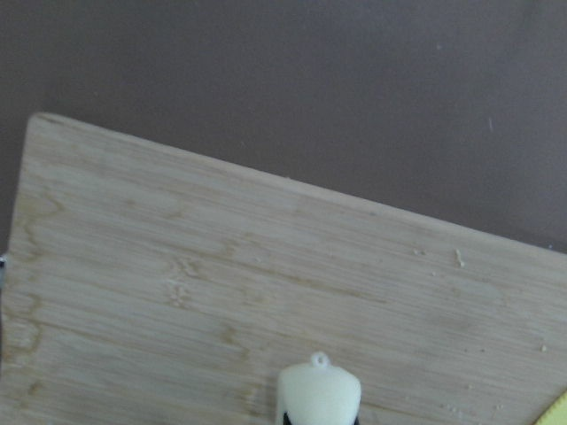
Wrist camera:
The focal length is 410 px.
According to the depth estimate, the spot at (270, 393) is 184 mm from the camera.
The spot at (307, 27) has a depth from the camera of 176 mm.
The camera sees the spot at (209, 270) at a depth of 174 mm.
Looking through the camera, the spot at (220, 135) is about 181 mm away.
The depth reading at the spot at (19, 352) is 179 mm.
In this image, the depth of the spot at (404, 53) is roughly 178 mm.
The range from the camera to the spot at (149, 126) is 180 mm.
